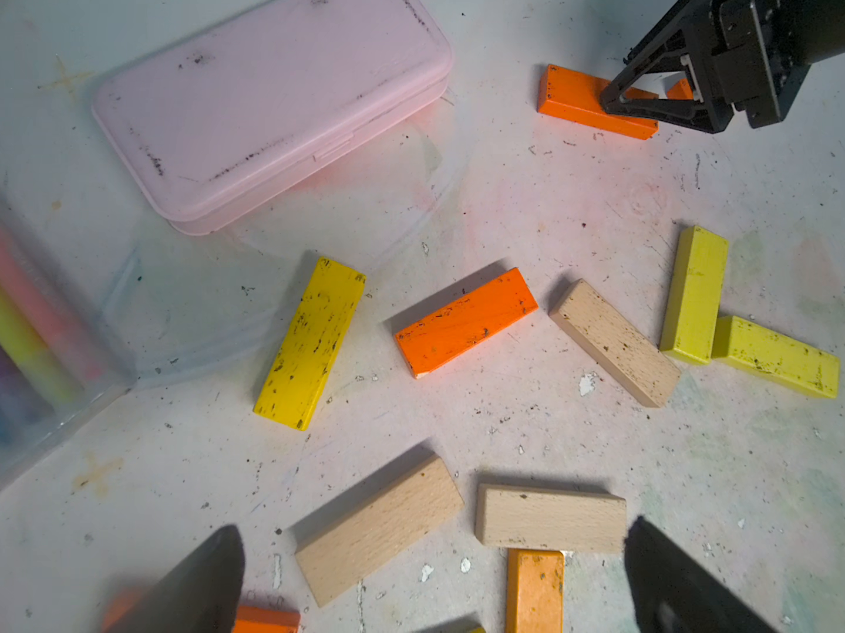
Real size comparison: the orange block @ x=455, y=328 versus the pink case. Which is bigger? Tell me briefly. The pink case is the bigger object.
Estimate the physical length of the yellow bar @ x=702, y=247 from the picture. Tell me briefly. I make the yellow bar @ x=702, y=247 about 9.0 cm.
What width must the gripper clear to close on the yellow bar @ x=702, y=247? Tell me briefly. Around 3.4 cm, I'd say.
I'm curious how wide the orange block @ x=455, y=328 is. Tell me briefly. 2.7 cm wide.
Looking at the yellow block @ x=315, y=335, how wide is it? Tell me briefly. Something like 2.9 cm.
